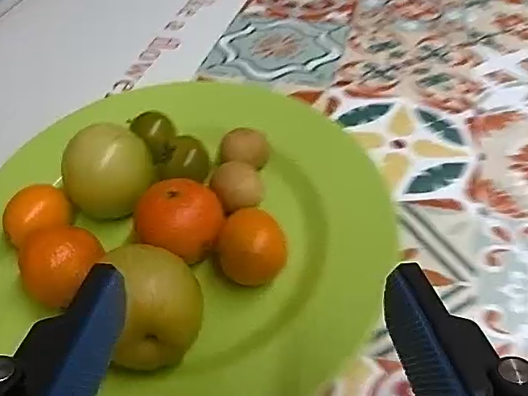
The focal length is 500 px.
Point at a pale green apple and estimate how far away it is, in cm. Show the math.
Position in the image: (109, 171)
Edges: (75, 208), (136, 134)
Size in pixels = √((136 − 75)² + (208 − 134)²) = 96 px
True size ≈ 4.8 cm
Depth = focal length × true size ÷ size in pixels = 500 × 4.8 ÷ 96 = 25.0 cm
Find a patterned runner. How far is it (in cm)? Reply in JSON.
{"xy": [448, 83], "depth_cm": 32.8}
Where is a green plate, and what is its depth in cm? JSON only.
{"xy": [311, 284], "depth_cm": 20.7}
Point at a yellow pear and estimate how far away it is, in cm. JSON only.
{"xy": [159, 304], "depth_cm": 16.2}
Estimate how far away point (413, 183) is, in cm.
26.1
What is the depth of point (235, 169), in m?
0.236
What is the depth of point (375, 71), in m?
0.344
